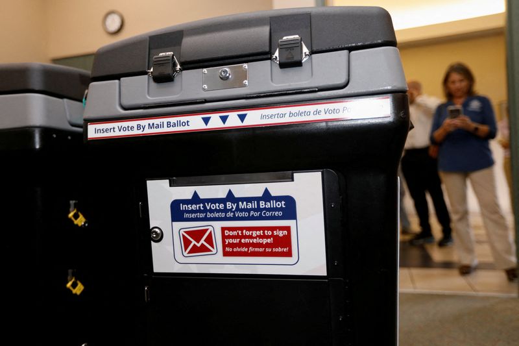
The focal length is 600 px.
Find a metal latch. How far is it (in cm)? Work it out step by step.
Pixel: (290, 52)
Endpoints: (272, 60), (305, 45)
Size in the image = √((305 - 272)² + (60 - 45)²) = 36 px
Physical size ≈ 6.5 cm
Distance from the camera = focal length × physical size / size in the image = 600 × 6.5 / 36 = 108.3 cm
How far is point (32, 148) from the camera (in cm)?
126.7
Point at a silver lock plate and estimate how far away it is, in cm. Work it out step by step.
Pixel: (225, 77)
Endpoints: (202, 81), (248, 74)
Size in the image = √((248 - 202)² + (81 - 74)²) = 47 px
Physical size ≈ 8.7 cm
Distance from the camera = focal length × physical size / size in the image = 600 × 8.7 / 47 = 111.1 cm
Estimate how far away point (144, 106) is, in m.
1.16
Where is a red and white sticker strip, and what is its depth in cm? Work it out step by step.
Pixel: (243, 119)
Endpoints: (87, 130), (388, 106)
Size in the image = √((388 - 87)² + (130 - 106)²) = 302 px
Physical size ≈ 55.8 cm
Distance from the camera = focal length × physical size / size in the image = 600 × 55.8 / 302 = 110.9 cm
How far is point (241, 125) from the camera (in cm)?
110.5
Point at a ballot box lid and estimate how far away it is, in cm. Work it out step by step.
Pixel: (247, 37)
Endpoints: (94, 61), (390, 19)
Size in the image = √((390 - 94)² + (61 - 19)²) = 299 px
Physical size ≈ 56.1 cm
Distance from the camera = focal length × physical size / size in the image = 600 × 56.1 / 299 = 112.6 cm
